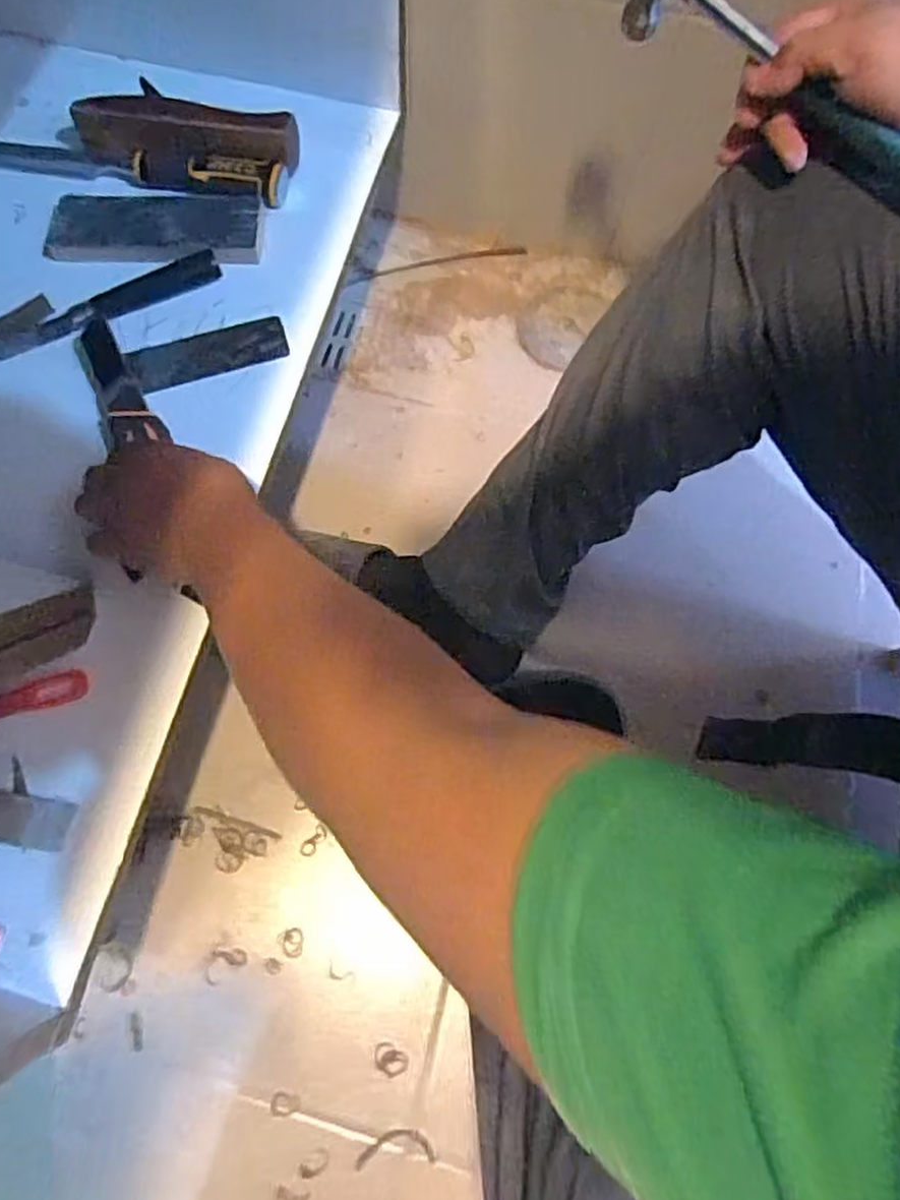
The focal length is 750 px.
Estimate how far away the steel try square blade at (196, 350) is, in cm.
61.9
